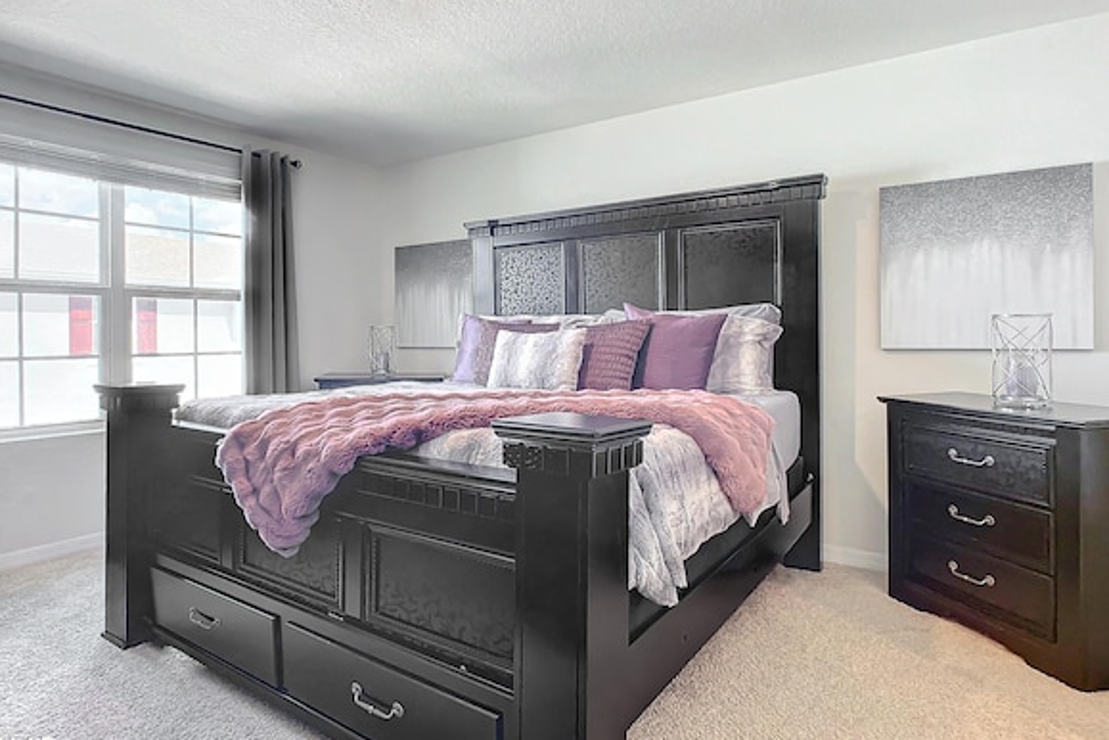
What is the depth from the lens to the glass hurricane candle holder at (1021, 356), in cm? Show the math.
Edges: (1021, 314), (1021, 410)
True size across the view ≈ 36.8 cm
Size in the image = 410 - 314 = 96 px
Focal length ≈ 690 px
Distance from the camera = focal length · true size / size in the image = 690 · 36.8 / 96 = 264.5 cm
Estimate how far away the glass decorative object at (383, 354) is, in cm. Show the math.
Edges: (381, 324), (381, 377)
True size across the view ≈ 39.2 cm
Size in the image = 377 - 324 = 53 px
Distance from the camera = focal length · true size / size in the image = 690 · 39.2 / 53 = 510.3 cm
